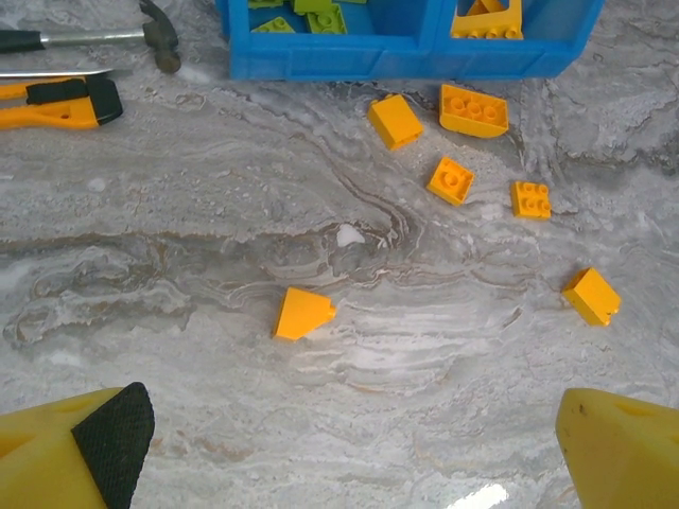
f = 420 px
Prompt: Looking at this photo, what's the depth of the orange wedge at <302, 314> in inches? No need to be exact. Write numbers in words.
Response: Ten inches

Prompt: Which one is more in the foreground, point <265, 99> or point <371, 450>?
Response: Point <371, 450>

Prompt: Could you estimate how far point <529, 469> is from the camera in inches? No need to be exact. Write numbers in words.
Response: Twelve inches

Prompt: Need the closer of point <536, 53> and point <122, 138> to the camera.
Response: Point <122, 138>

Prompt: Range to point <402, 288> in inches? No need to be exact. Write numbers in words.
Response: Thirteen inches

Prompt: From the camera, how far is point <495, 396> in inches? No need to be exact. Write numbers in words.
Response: Twelve inches

